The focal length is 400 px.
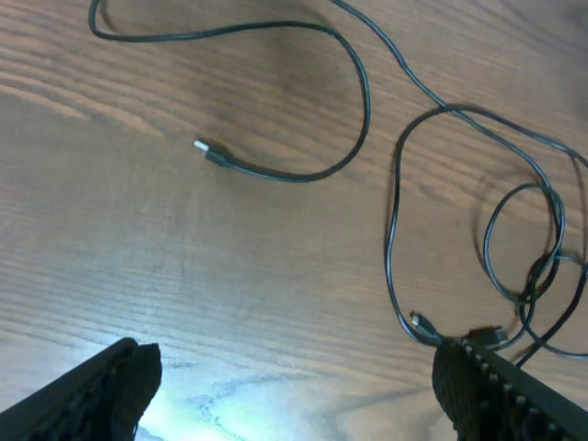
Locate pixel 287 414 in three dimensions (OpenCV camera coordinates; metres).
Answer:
(-0.006, 0.171, 0.350)

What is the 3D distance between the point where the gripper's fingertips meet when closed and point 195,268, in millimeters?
257

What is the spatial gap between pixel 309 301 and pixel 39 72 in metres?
0.293

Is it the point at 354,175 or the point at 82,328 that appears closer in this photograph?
the point at 82,328

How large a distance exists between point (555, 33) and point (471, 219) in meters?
0.241

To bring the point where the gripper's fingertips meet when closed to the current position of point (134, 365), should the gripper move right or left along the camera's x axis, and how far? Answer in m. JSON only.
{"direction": "left", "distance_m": 0.037}

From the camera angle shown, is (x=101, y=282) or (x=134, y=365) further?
(x=101, y=282)

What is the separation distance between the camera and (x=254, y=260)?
1.147 feet

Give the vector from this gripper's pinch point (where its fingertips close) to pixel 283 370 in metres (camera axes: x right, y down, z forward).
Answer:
(-0.010, 0.099, 0.256)

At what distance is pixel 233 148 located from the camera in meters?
0.350

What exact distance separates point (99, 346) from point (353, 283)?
0.724 ft

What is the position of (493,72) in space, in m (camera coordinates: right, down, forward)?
(0.211, -0.156, 0.416)

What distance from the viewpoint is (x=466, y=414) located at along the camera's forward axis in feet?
0.287

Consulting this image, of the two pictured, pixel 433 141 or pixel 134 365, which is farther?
pixel 433 141

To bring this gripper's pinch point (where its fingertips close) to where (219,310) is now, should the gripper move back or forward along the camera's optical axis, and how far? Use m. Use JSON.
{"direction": "forward", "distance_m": 0.246}

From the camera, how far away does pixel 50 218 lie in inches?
12.41

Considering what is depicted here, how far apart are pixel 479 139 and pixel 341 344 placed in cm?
25.2

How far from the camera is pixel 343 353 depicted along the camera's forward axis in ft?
1.194

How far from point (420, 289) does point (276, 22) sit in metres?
0.285

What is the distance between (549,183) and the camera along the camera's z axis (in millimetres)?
424

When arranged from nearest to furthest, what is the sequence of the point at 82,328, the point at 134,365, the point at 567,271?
1. the point at 134,365
2. the point at 82,328
3. the point at 567,271

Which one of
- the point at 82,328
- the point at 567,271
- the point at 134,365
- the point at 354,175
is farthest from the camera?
the point at 567,271

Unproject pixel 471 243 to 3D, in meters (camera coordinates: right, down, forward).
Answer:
(0.179, 0.023, 0.399)

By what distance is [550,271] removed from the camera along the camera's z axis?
419mm

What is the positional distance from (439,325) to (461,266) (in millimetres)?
63

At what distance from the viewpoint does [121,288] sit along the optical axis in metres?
0.325

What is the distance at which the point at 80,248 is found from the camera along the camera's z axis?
0.319 m
